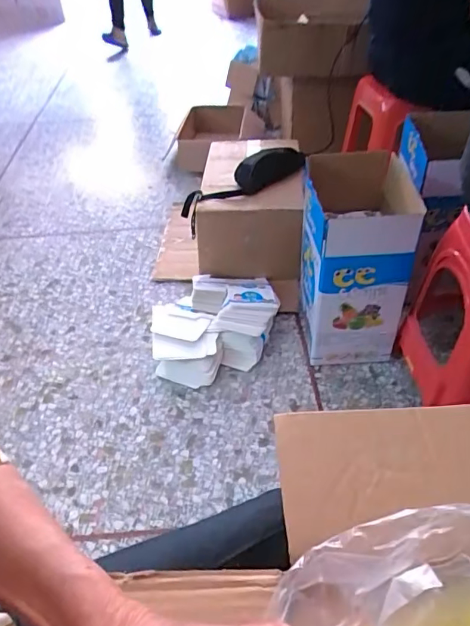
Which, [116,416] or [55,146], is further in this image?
[55,146]

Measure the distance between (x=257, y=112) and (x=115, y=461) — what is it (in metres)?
1.81

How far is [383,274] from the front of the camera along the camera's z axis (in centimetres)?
111.7

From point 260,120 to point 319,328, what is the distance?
5.119 feet

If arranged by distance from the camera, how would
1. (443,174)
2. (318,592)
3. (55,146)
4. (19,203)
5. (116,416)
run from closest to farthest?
1. (318,592)
2. (443,174)
3. (116,416)
4. (19,203)
5. (55,146)

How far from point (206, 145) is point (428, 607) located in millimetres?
1917

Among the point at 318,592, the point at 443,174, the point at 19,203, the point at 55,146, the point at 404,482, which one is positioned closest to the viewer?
the point at 318,592

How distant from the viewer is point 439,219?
129.0 centimetres

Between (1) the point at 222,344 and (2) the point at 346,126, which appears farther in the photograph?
(2) the point at 346,126

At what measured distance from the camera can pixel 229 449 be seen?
46.21 inches

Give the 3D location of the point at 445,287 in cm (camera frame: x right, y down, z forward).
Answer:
(56.0, -6.9, 126.4)

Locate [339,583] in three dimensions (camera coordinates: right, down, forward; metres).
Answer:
(0.067, 0.175, 0.307)

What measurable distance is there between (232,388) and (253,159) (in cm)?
77.4

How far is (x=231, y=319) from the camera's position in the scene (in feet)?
4.33

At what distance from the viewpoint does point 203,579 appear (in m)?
0.33

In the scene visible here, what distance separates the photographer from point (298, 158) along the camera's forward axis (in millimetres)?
1491

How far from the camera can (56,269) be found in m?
1.70

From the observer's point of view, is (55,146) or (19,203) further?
(55,146)

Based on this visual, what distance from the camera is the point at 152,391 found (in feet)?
4.32

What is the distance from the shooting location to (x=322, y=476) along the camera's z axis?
37.0 centimetres

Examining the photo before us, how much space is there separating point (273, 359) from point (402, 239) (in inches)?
20.69

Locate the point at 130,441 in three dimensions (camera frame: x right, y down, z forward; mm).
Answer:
(-263, 323, 1195)

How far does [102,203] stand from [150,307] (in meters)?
0.70
